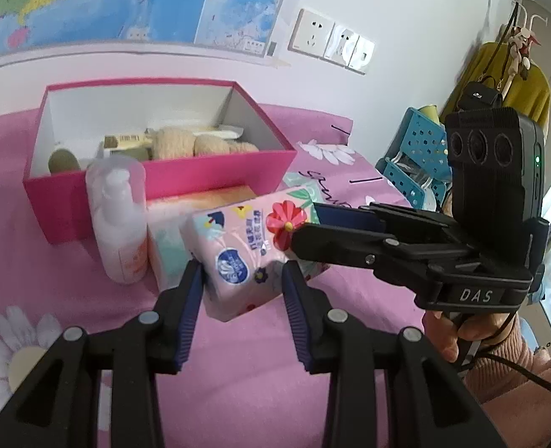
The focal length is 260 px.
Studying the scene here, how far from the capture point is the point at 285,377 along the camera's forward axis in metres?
0.205

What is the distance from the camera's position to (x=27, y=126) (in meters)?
0.216

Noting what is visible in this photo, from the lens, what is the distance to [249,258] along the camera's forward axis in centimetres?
11.7

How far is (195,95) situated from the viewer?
1.102 ft

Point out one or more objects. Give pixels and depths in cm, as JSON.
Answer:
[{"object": "pump bottle", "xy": [120, 225], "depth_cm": 16.1}, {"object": "floral tissue pack", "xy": [248, 250], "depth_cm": 11.8}, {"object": "pink box", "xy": [169, 175], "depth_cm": 21.0}]

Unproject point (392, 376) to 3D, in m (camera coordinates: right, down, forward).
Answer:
(0.039, 0.049, 0.067)

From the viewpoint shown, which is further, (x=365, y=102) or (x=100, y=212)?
(x=365, y=102)

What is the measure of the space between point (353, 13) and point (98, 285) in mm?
621

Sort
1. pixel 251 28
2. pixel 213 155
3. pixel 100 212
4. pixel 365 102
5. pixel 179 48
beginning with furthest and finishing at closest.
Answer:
pixel 365 102, pixel 251 28, pixel 179 48, pixel 213 155, pixel 100 212

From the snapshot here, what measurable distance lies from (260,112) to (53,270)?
0.314 meters

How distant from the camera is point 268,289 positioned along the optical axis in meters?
0.124

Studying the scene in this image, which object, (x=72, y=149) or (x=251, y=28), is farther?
(x=251, y=28)

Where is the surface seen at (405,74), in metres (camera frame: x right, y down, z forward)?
(0.410, -0.432, 0.614)

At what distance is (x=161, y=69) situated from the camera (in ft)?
1.031

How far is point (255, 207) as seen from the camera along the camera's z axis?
0.412 ft

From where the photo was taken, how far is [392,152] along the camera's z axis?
0.893 meters

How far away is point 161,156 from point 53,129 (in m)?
0.202

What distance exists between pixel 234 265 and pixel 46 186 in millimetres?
167
